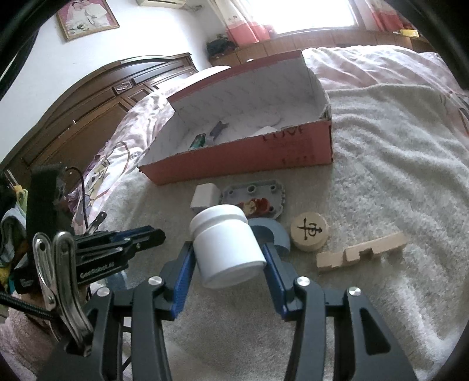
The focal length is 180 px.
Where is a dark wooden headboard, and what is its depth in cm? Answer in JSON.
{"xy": [140, 74], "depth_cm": 108.9}
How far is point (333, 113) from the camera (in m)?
0.20
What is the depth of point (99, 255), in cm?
11.3
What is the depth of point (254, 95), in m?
0.27
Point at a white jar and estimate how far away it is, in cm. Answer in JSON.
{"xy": [228, 254], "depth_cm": 9.2}
